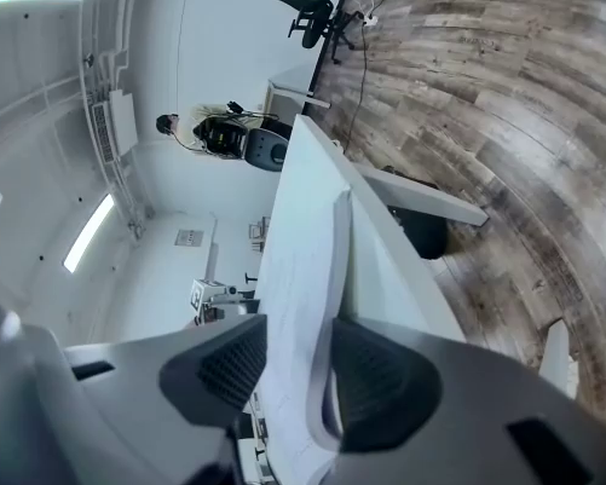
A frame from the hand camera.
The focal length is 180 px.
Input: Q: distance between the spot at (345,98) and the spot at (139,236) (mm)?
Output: Around 4289mm, point to point.
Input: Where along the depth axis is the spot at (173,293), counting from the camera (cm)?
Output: Its depth is about 273.0cm.
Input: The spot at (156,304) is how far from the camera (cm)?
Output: Approximately 251.4cm.
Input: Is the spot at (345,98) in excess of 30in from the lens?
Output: Yep
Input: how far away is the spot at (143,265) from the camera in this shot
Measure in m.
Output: Roughly 2.768m.
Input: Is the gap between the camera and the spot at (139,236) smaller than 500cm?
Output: Yep
